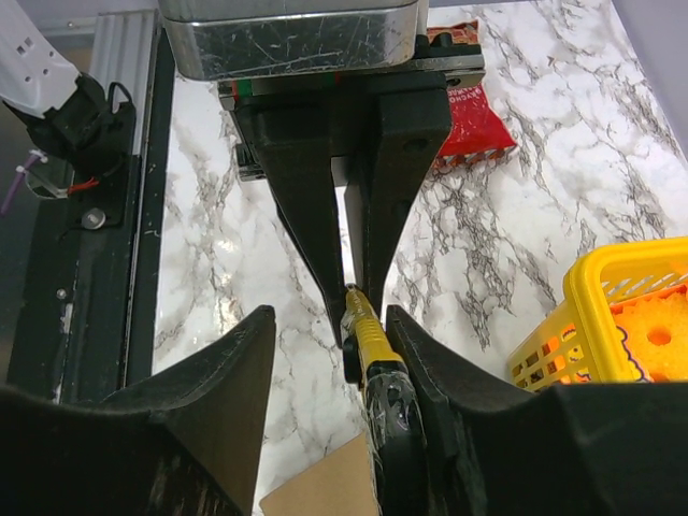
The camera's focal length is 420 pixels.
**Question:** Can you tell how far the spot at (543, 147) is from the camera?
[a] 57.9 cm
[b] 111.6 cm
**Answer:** a

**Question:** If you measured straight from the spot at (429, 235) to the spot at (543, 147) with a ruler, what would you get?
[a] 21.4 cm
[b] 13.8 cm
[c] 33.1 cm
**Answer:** a

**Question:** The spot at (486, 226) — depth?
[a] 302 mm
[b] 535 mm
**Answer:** b

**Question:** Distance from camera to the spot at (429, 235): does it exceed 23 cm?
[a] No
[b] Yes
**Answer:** b

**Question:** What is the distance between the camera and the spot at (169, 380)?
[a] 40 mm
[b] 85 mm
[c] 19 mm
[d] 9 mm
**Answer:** b

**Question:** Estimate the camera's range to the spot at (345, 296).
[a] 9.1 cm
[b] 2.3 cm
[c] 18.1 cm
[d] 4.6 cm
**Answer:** c

